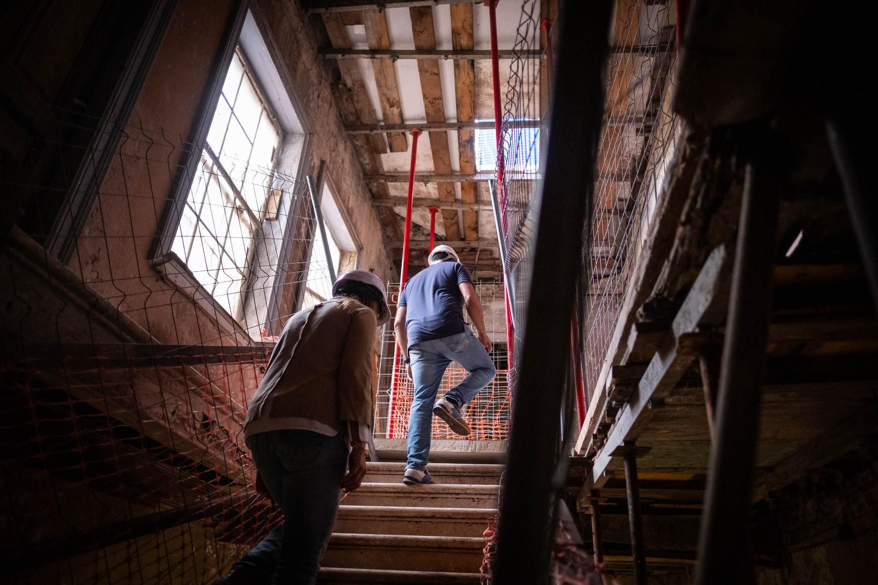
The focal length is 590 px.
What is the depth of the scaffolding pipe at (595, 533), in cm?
286.3
